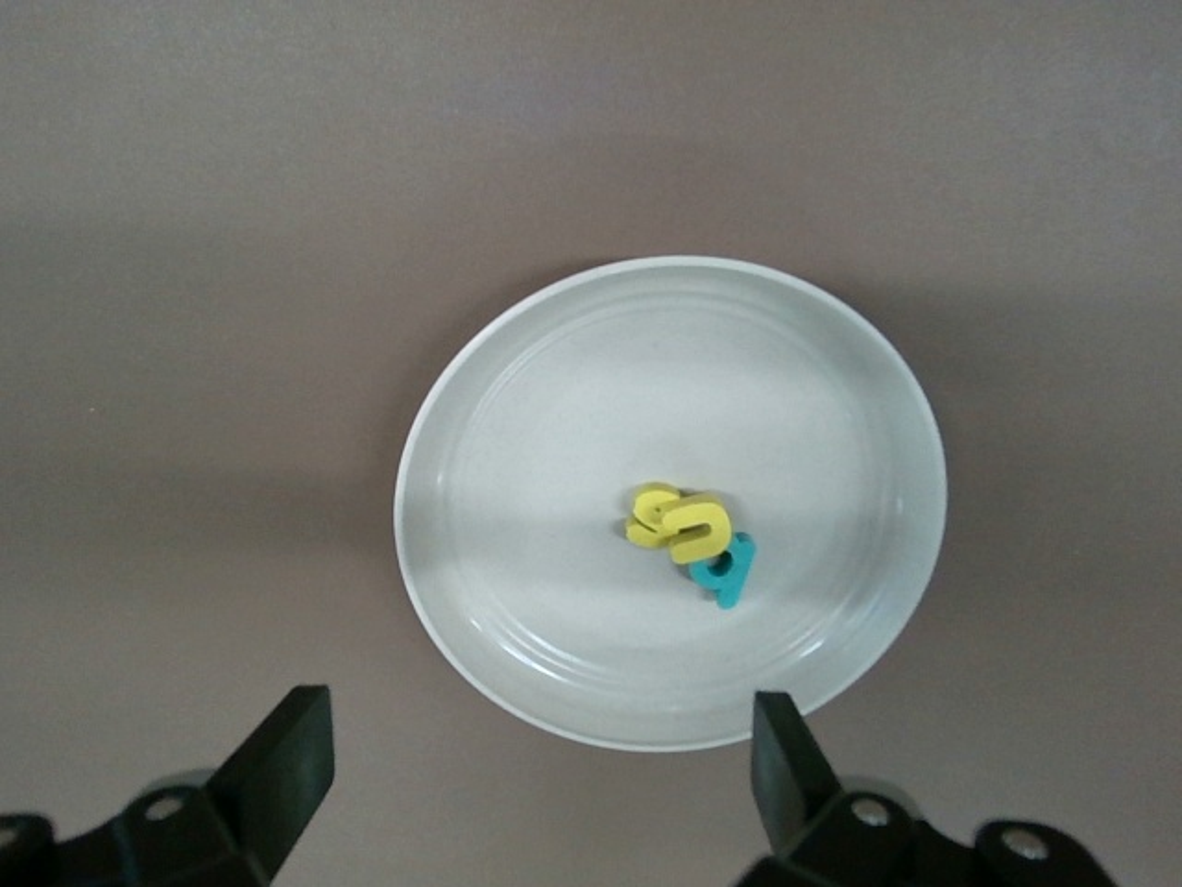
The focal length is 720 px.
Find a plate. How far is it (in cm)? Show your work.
Pixel: (538, 425)
Edges: (394, 504), (946, 504)
Size in pixels = 946 - 394 = 552 px
True size ≈ 19.7 cm
Distance = focal length * true size / size in pixels = 720 * 19.7 / 552 = 25.7 cm
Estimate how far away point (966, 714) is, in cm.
32.0
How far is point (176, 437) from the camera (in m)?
0.27
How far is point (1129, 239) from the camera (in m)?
0.25
